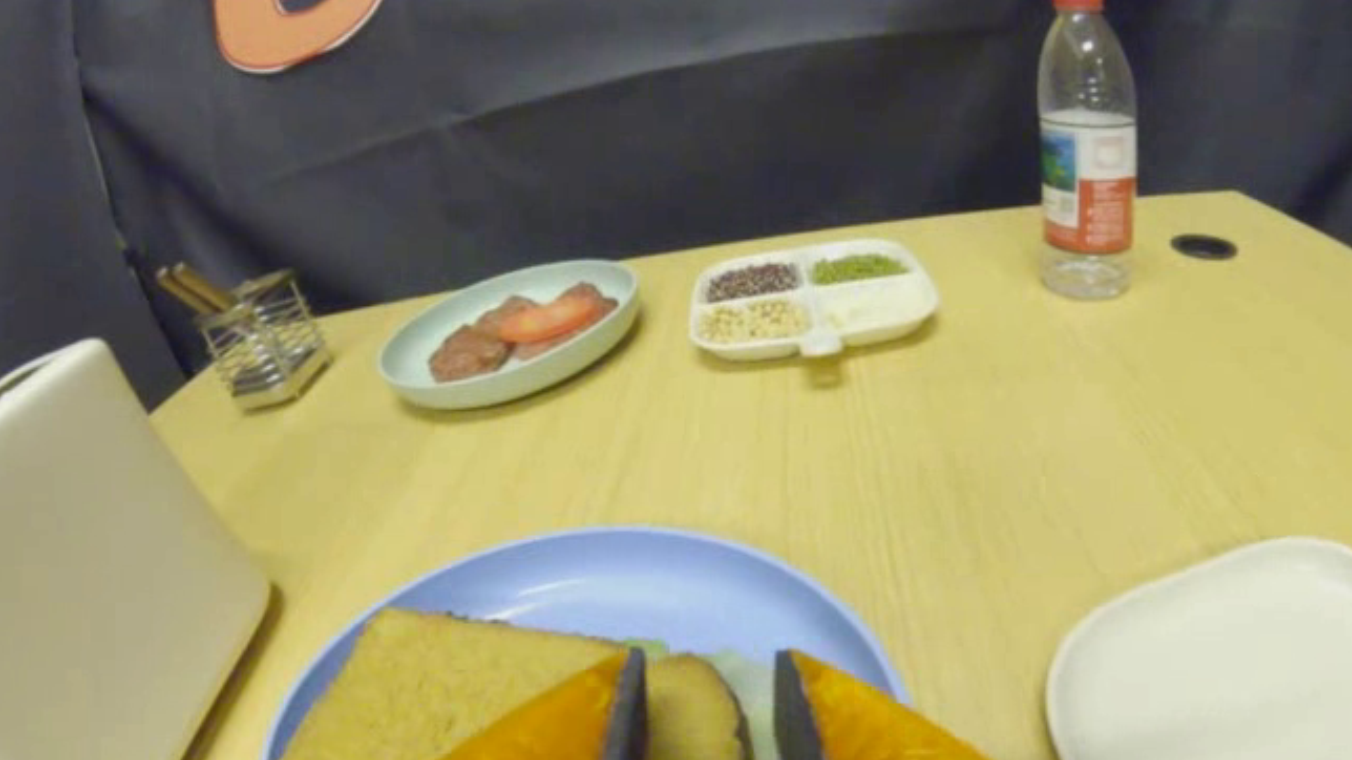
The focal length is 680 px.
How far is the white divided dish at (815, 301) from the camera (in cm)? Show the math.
True size ≈ 16.9 cm
Edges: (687, 322), (933, 281)
Apparent size = sqrt((933 - 687)^2 + (322 - 281)^2) = 249 px
Distance = focal length * true size / apparent size = 680 * 16.9 / 249 = 46.2 cm
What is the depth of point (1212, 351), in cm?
33.3
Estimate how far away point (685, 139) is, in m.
0.70
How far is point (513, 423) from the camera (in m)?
0.39
